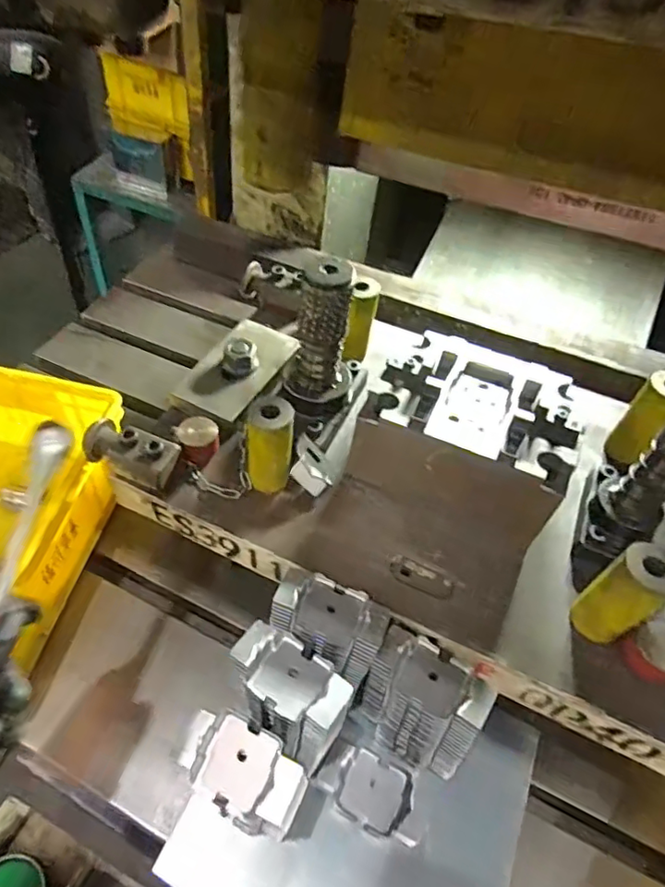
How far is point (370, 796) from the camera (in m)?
0.472
